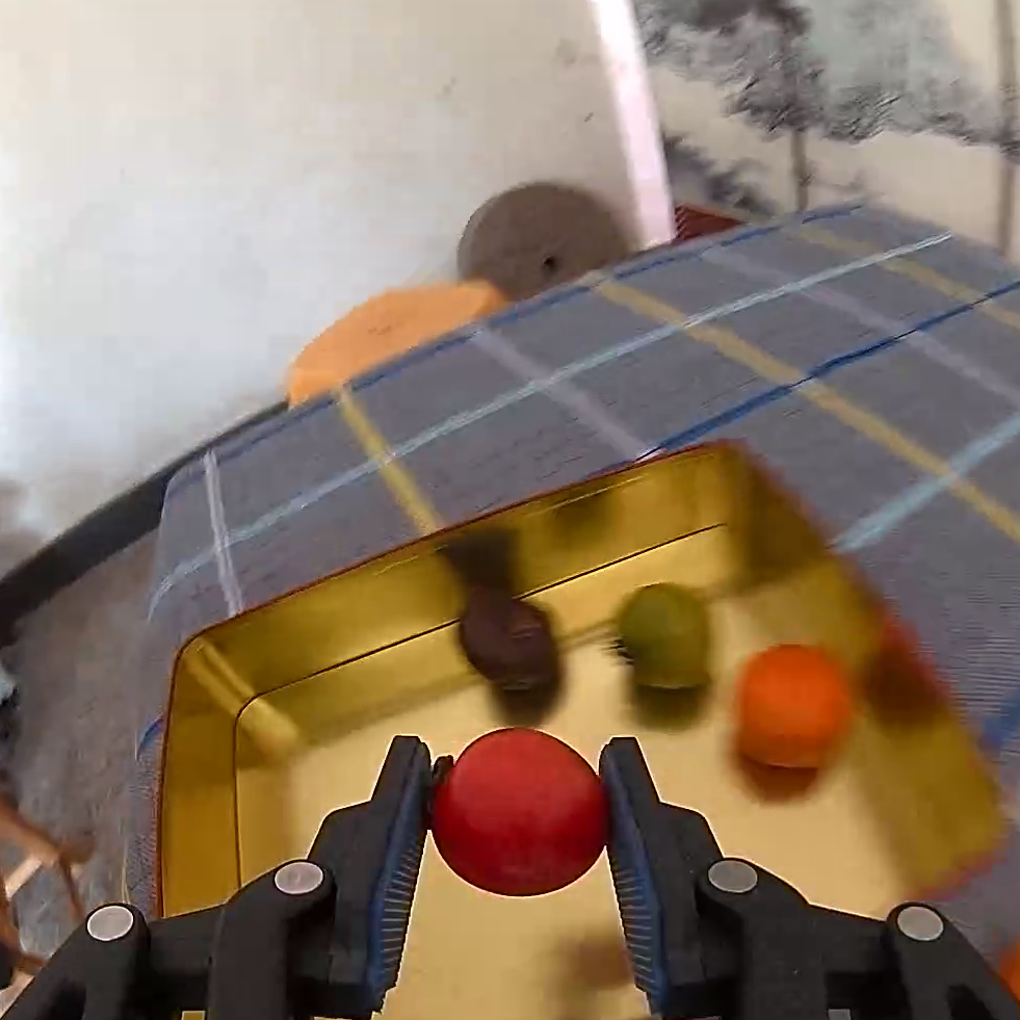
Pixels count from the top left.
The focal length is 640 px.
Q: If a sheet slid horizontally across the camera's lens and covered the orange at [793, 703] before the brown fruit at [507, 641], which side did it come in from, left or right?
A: Right.
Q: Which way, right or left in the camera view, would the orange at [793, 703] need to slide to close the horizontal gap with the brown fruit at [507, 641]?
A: Left.
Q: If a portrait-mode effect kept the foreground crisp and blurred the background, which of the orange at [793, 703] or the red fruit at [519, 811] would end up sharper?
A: The red fruit.
